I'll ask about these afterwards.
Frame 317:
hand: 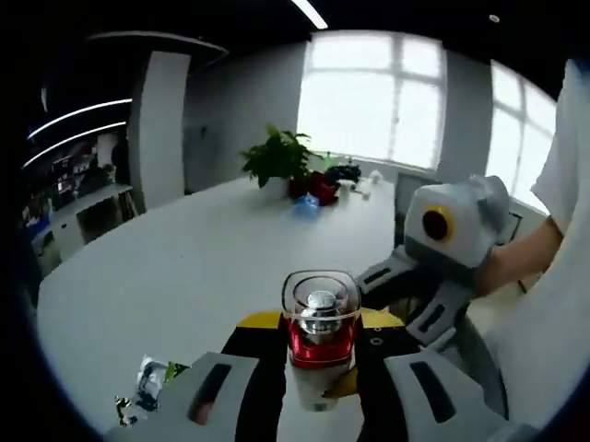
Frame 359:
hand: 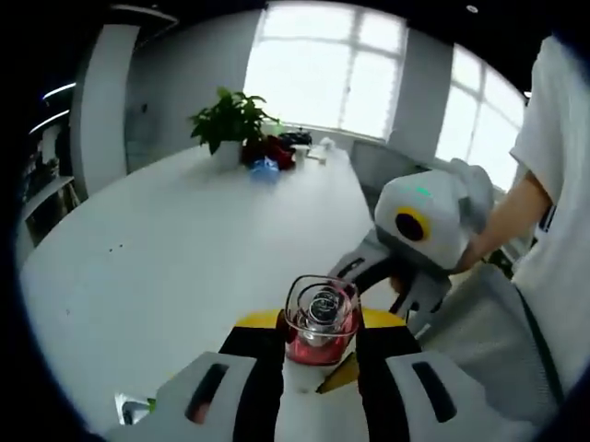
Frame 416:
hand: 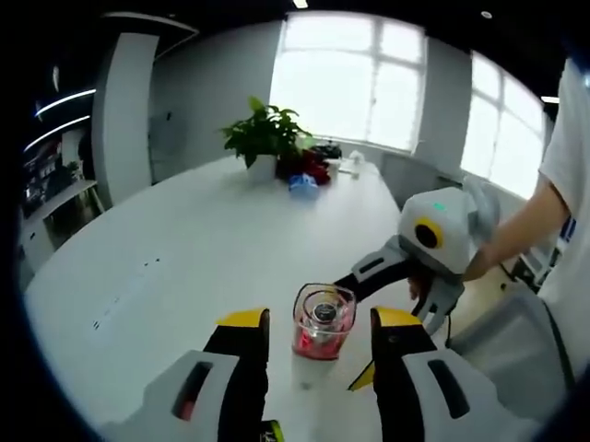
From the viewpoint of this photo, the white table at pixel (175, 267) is 0.33 meters away.
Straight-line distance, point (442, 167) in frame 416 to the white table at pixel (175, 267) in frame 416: 2.41 meters.
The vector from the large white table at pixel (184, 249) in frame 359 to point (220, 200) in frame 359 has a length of 0.23 meters.
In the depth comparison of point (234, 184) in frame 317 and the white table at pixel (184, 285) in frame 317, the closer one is the white table at pixel (184, 285) in frame 317.
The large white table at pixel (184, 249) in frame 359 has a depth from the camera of 0.33 meters.
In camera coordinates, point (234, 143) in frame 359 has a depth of 0.72 meters.
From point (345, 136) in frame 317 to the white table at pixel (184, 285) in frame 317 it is 2.16 meters.
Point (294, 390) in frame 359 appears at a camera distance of 0.16 meters.
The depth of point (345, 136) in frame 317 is 2.06 meters.
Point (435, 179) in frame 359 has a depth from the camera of 0.11 meters.
